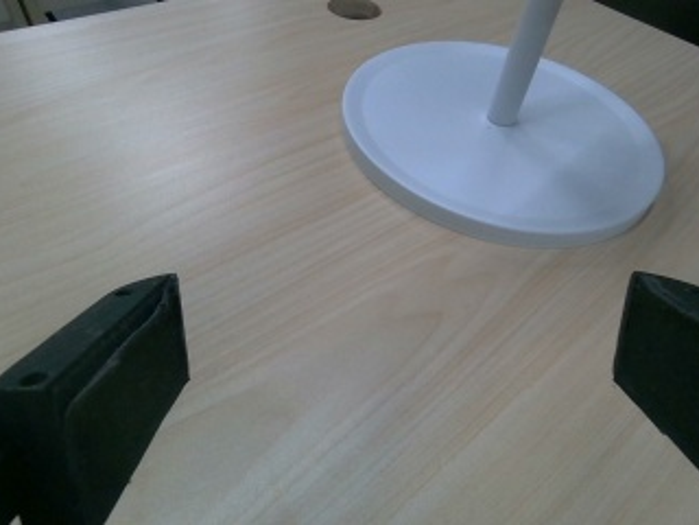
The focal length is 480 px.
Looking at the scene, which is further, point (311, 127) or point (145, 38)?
point (145, 38)

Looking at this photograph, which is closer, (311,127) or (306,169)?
(306,169)

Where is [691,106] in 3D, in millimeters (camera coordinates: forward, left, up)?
(369, -270, 124)

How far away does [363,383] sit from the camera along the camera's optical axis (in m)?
0.192

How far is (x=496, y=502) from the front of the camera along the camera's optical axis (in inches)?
6.59

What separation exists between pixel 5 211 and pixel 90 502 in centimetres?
22.5

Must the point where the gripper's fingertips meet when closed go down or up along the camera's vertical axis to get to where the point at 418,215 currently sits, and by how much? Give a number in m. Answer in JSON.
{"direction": "up", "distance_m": 0.033}

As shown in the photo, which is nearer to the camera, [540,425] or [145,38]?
[540,425]

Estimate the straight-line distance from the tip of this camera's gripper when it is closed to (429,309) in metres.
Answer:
0.110

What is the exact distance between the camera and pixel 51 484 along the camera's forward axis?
0.199ft

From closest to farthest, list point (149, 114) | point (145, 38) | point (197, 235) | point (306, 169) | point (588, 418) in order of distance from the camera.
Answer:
point (588, 418) < point (197, 235) < point (306, 169) < point (149, 114) < point (145, 38)

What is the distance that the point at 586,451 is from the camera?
0.182 m

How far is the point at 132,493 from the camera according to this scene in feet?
0.523

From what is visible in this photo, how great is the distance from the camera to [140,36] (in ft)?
1.172

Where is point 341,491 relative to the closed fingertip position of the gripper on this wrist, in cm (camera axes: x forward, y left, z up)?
(5.2, 1.3, -7.2)

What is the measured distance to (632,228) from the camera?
0.881 feet

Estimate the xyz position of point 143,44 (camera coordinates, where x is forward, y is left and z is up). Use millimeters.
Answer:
(350, 152, 161)

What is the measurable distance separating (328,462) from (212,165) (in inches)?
6.91

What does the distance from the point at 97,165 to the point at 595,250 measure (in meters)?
0.276

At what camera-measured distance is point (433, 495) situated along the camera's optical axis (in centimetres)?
16.7

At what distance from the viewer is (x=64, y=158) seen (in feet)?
0.863

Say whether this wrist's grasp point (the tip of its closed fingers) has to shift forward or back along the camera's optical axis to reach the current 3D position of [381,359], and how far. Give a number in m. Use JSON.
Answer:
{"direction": "forward", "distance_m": 0.086}

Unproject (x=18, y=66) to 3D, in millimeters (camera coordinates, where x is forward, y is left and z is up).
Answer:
(317, 221, 131)

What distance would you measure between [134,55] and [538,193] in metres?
0.291

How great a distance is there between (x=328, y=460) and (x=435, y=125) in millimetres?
211

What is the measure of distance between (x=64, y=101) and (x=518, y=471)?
1.060ft

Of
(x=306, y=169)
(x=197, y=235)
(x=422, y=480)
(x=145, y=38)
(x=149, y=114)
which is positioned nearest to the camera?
(x=422, y=480)
